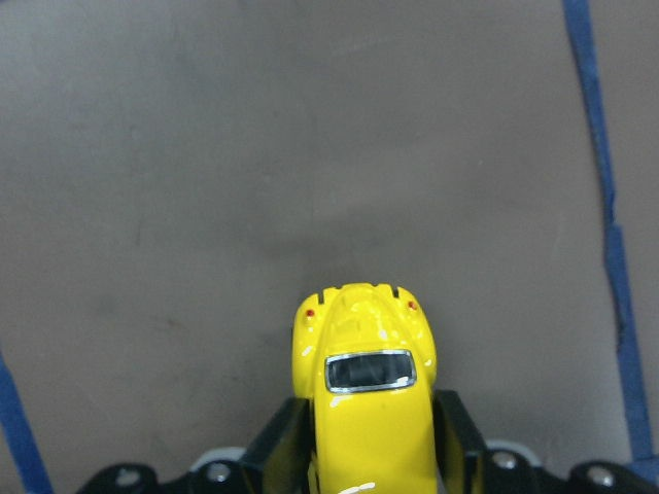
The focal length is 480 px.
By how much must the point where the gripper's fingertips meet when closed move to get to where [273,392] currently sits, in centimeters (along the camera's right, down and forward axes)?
(-3.5, -0.3, 2.4)

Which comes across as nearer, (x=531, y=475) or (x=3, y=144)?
(x=531, y=475)

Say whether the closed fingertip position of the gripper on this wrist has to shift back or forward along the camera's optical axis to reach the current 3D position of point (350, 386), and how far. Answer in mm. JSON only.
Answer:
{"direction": "back", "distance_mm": 20}

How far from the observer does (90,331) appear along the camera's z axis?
6.91 inches

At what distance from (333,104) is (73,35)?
9.3 centimetres

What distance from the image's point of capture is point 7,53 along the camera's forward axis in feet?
0.534

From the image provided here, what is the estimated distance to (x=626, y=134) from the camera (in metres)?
0.183

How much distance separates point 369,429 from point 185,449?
0.284 ft

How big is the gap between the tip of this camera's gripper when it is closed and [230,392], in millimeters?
56

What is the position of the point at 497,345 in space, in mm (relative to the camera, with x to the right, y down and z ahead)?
(64, 40, 189)

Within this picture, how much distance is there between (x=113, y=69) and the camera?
0.546 feet

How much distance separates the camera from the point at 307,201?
0.580ft

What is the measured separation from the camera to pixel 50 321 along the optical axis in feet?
0.570

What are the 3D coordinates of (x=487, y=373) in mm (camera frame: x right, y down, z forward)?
(61, 52, 190)

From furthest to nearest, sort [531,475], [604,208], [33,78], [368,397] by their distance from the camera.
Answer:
[604,208], [33,78], [368,397], [531,475]

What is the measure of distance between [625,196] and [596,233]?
0.018m

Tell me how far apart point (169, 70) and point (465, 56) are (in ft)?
0.352

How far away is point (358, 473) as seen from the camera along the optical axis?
0.133 meters

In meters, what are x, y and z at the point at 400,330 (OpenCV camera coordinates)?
(0.020, 0.027, 0.150)

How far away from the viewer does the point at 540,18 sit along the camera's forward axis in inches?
6.93

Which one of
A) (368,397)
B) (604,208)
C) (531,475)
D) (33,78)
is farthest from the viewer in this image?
(604,208)

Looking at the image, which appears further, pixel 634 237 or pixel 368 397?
pixel 634 237

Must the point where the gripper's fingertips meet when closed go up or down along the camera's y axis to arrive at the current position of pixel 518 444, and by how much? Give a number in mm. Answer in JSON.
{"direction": "down", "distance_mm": 22}

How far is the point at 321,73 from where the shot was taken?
17.2 cm

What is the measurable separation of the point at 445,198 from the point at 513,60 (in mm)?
57

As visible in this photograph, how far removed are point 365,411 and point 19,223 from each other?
0.137m

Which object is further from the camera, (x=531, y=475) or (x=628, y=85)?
(x=628, y=85)
